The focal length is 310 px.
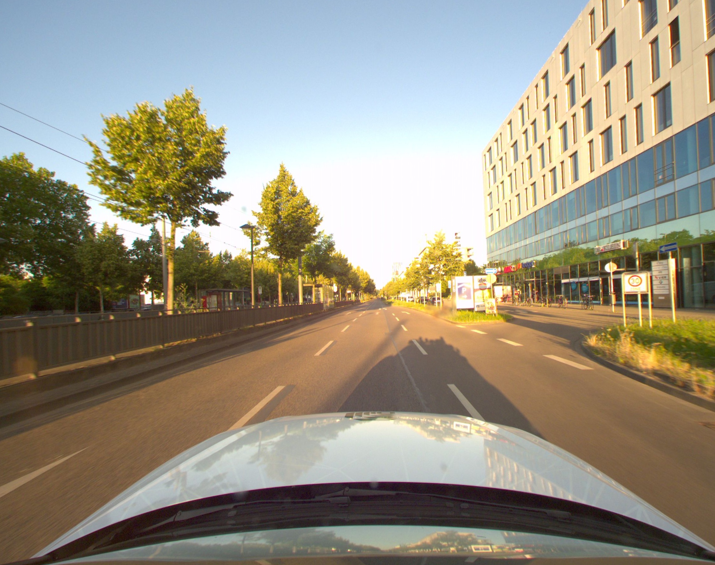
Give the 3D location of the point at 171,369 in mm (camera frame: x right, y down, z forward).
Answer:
(-4121, 1920, 6856)

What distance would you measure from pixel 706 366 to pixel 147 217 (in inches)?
504

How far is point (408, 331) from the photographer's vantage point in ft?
43.9

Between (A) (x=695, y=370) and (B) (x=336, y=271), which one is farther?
(B) (x=336, y=271)

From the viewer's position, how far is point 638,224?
21.5 m

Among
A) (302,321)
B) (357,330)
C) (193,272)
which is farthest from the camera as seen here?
(193,272)

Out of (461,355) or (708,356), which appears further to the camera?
(461,355)

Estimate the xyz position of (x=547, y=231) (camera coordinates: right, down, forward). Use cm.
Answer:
(2101, -555, 3345)

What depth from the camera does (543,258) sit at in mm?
34395

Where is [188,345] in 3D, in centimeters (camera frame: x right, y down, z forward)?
(-468, 176, 862)

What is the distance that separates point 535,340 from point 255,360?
839 cm

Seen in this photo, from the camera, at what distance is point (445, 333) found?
1214 centimetres

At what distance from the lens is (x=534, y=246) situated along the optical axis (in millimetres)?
36146

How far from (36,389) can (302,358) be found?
15.1 feet

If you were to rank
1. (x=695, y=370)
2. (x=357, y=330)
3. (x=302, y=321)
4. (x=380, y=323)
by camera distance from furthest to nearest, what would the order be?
1. (x=302, y=321)
2. (x=380, y=323)
3. (x=357, y=330)
4. (x=695, y=370)

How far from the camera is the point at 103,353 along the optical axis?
6189 millimetres

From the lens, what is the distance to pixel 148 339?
7428mm

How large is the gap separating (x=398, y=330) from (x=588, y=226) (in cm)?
2368

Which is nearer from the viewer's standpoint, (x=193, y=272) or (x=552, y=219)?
(x=193, y=272)

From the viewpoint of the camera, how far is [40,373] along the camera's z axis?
5064 millimetres

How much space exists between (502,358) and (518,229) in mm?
38933

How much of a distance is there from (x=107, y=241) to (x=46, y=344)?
18.1 m

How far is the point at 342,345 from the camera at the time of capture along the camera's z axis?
983 cm
